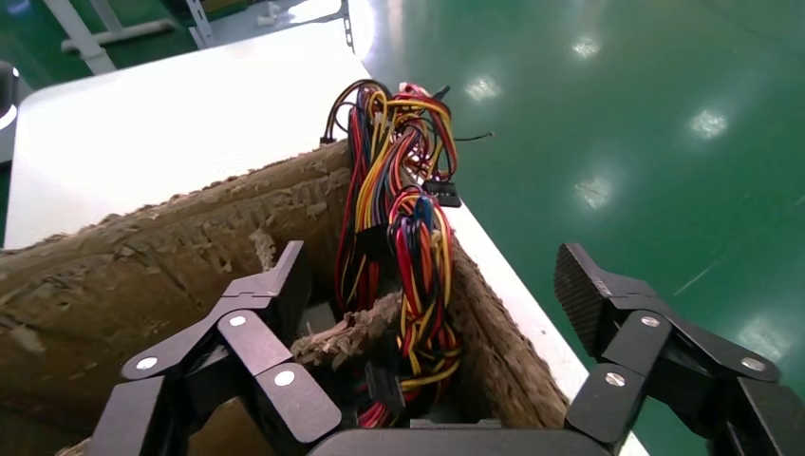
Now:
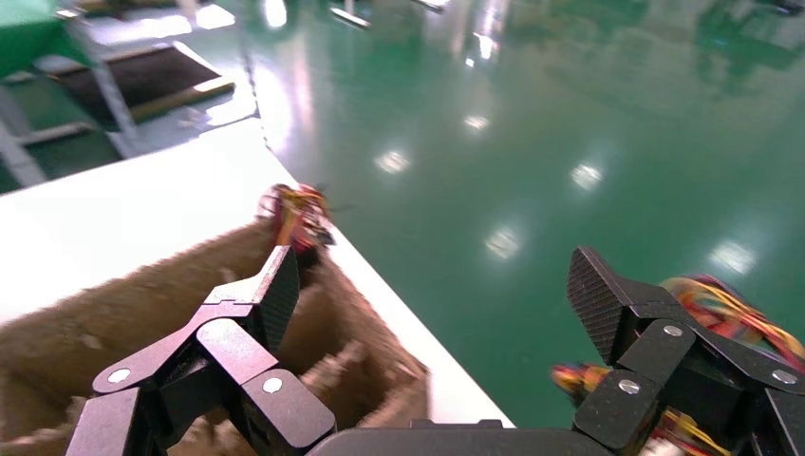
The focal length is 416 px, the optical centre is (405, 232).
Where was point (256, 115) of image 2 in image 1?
[342, 14]
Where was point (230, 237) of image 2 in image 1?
[269, 174]
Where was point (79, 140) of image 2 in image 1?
[162, 38]
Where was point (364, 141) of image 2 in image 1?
[460, 57]
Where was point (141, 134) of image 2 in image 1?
[215, 29]
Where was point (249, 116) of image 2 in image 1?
[334, 15]
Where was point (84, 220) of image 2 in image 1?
[130, 123]
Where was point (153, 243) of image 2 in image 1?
[203, 159]
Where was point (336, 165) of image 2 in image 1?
[426, 84]
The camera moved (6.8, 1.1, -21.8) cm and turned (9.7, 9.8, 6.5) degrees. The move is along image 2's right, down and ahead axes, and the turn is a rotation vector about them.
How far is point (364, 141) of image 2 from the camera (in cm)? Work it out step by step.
In image 1: (460, 57)
Lens distortion: small
Without the rotation = (460, 57) rotated by (-9.7, -9.8, -6.5) degrees = (372, 135)
Parallax in x = 372 - 364 = 8 px, too small to triangulate
Depth ~ 232.0 cm
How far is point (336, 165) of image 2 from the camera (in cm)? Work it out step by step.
In image 1: (426, 84)
Lens distortion: small
Without the rotation = (426, 84) rotated by (-9.7, -9.8, -6.5) degrees = (343, 161)
Parallax in x = 343 - 336 = 7 px, too small to triangulate
Depth ~ 214.8 cm
